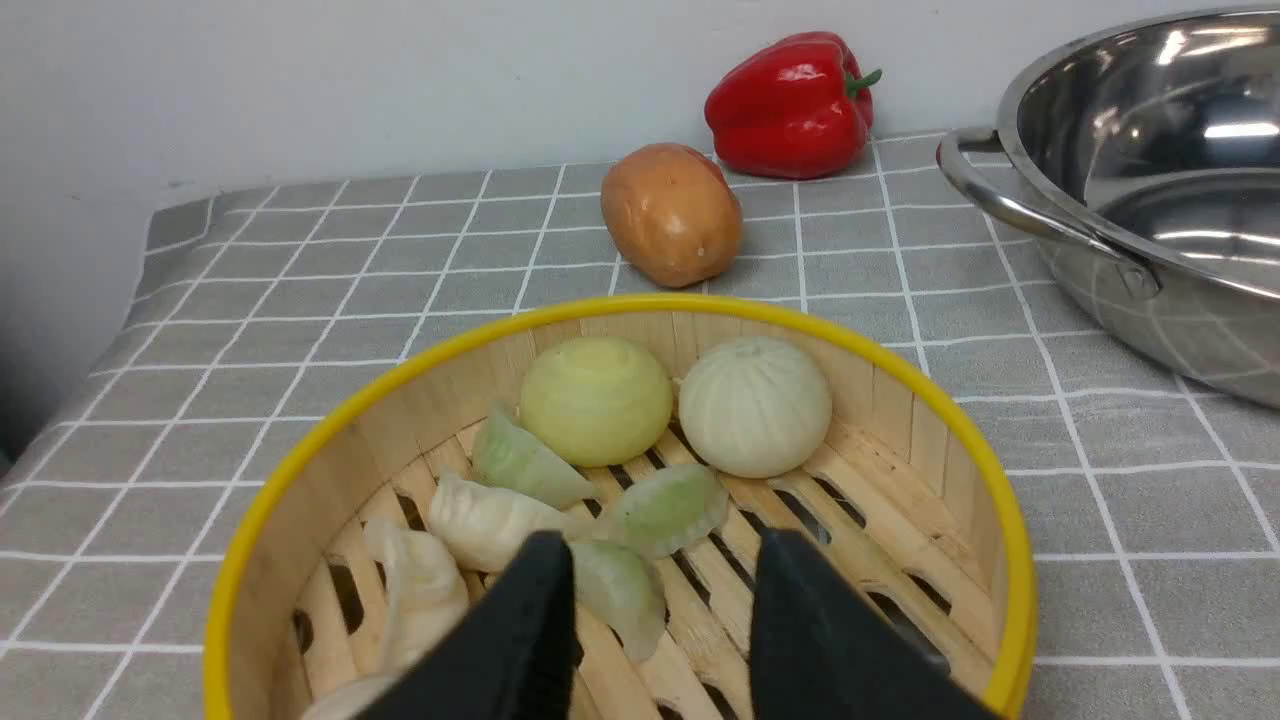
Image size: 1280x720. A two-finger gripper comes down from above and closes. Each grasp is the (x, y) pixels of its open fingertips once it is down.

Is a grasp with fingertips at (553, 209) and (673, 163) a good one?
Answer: No

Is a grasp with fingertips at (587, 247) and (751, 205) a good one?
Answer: Yes

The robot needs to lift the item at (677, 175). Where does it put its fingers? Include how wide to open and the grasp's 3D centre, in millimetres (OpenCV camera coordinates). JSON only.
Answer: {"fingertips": [[590, 248], [749, 205]], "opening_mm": 82, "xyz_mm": [13, -70, 438]}

